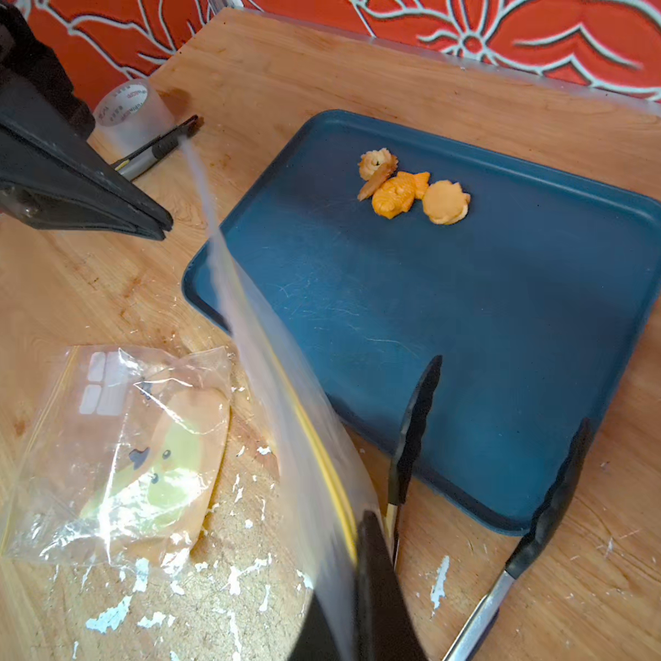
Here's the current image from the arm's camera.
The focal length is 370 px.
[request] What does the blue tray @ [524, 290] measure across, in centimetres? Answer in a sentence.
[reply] To fit around the blue tray @ [524, 290], the fingers should spread 27 centimetres.
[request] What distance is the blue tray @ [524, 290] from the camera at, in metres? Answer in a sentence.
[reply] In camera coordinates, the blue tray @ [524, 290] has a depth of 0.30 metres.
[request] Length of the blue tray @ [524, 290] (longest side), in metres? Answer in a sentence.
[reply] A ruler laid along the blue tray @ [524, 290] would read about 0.39 metres.
